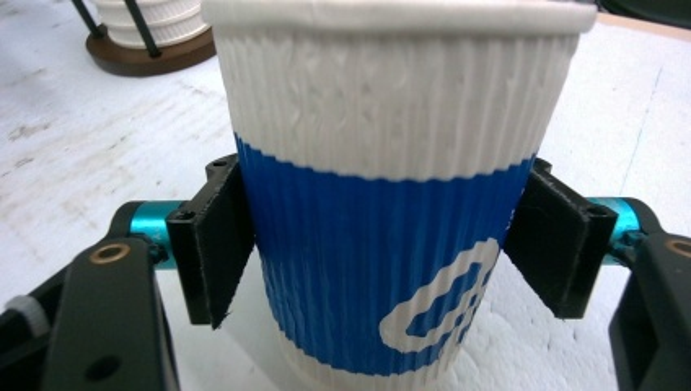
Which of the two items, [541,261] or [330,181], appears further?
[541,261]

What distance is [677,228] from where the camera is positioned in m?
0.148

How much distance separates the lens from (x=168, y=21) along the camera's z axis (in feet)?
0.785

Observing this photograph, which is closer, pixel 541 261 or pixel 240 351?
pixel 541 261

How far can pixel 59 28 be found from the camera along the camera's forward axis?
0.305 m

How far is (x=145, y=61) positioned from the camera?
238 millimetres

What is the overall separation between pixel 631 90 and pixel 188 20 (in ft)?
0.960

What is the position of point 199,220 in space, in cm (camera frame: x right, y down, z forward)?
(-2.9, 0.5, 7.1)

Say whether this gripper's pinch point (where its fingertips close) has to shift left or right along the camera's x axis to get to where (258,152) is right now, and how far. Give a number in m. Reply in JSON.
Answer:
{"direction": "left", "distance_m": 0.025}

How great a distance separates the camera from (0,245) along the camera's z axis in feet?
0.510

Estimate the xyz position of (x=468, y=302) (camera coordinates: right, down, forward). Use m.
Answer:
(0.029, 0.025, 0.082)

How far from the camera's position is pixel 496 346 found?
0.394ft

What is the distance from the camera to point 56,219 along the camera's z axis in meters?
0.164

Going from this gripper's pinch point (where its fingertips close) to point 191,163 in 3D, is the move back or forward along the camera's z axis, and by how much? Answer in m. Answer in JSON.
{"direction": "forward", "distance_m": 0.073}

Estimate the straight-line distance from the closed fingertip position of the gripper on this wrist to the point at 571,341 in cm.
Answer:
8.2

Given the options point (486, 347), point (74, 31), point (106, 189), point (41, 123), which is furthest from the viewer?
point (74, 31)

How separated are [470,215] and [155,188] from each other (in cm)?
16.1

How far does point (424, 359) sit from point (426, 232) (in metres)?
0.040

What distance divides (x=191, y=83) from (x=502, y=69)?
0.232 metres

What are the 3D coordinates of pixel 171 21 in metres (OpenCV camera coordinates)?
(-0.119, -0.118, 0.240)

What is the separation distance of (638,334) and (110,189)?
0.206 metres

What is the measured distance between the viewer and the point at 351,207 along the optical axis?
0.200 ft

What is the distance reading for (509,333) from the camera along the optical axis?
123mm

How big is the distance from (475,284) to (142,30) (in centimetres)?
25.1

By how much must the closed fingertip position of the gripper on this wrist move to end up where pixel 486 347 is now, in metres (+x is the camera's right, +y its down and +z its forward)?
(0.039, 0.046, 0.008)

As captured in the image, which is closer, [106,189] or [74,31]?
[106,189]

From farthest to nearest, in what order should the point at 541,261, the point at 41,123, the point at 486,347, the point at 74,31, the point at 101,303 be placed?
the point at 74,31 → the point at 41,123 → the point at 486,347 → the point at 541,261 → the point at 101,303
